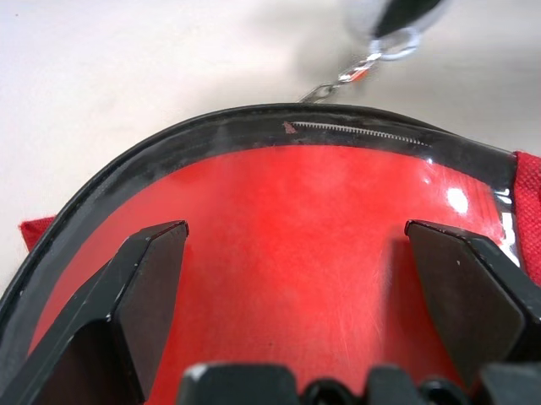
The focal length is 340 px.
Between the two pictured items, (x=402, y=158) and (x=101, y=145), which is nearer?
(x=402, y=158)

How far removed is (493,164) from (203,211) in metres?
0.105

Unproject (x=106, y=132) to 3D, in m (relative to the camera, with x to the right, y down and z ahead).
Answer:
(-0.086, -0.038, 0.172)

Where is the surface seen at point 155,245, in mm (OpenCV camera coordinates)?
(-28, 10, 82)

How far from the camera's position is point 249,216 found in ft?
0.378

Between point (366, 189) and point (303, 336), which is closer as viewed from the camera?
point (303, 336)

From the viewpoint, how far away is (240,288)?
0.100 m

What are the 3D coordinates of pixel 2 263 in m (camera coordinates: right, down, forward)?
(-0.108, 0.023, 0.131)

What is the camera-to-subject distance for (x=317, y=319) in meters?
0.094

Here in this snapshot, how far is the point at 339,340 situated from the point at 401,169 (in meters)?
0.068

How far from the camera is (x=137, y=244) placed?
0.078 metres

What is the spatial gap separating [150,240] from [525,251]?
11.0 cm

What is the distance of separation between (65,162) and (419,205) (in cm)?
16.1

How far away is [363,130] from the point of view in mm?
131

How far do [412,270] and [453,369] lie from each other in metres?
0.029

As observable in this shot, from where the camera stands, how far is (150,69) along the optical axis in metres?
0.208

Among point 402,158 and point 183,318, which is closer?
point 183,318

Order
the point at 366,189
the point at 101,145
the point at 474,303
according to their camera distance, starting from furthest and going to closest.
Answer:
the point at 101,145 > the point at 366,189 > the point at 474,303

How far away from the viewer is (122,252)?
0.243ft

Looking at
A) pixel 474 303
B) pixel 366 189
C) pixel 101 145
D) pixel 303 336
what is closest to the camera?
pixel 474 303

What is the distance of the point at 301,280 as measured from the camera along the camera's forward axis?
101 mm

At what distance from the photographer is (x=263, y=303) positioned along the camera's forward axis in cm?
9.8

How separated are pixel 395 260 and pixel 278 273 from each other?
3.7cm
